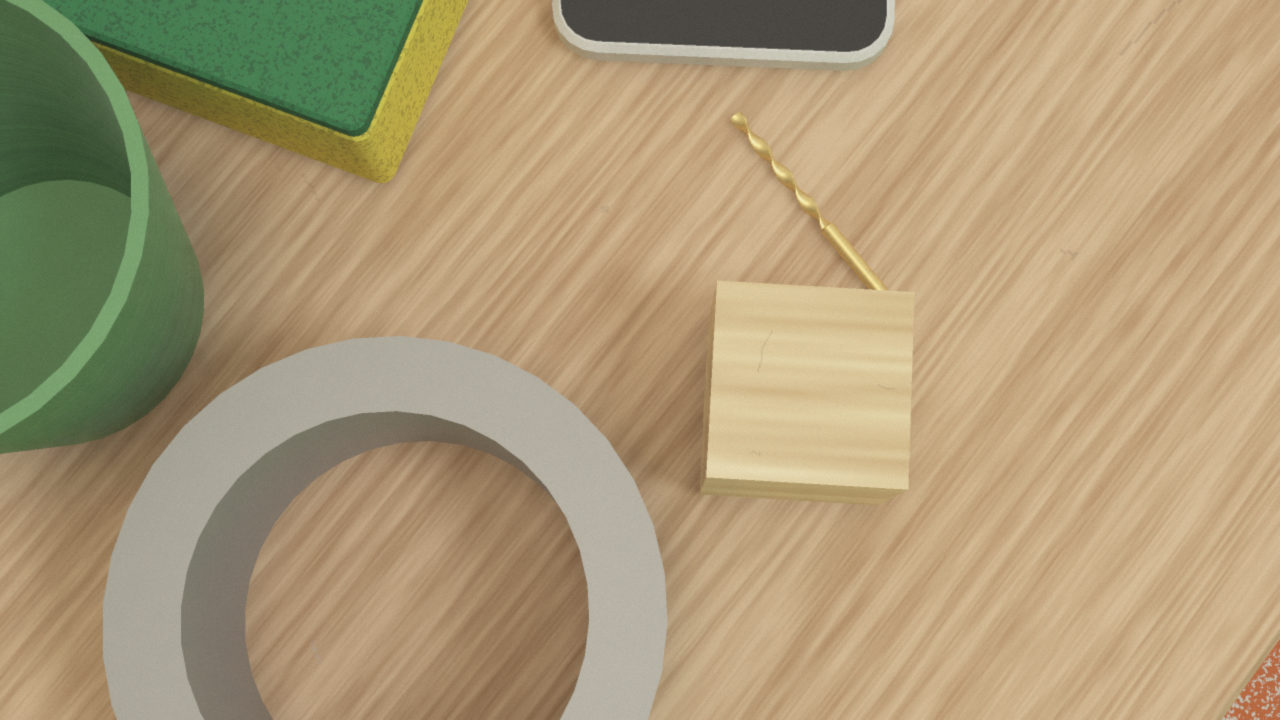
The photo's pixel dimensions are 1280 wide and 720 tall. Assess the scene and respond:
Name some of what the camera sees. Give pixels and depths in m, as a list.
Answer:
- block [807,393]: 0.307 m

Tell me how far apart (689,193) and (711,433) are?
0.234 feet

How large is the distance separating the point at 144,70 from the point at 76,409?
0.275 feet

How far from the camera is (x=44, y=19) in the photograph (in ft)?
0.898

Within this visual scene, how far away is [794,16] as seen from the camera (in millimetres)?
353

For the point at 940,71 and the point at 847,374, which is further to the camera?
the point at 940,71

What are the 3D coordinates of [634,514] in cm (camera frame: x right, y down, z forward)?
(-0.1, 2.9, 29.4)

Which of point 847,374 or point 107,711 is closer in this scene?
point 847,374

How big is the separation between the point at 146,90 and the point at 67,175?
2.6cm

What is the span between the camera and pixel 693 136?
35.7cm

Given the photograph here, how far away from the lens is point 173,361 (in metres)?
0.330

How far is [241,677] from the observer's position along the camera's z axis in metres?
0.327

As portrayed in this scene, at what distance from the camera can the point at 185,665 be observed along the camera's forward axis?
290mm

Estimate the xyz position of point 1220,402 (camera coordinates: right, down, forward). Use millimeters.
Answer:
(128, 9, 346)

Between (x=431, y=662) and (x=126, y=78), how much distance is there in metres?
0.144

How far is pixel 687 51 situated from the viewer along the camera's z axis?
0.352 metres

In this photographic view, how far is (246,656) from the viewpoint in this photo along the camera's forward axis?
335 millimetres

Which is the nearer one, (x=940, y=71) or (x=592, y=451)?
(x=592, y=451)
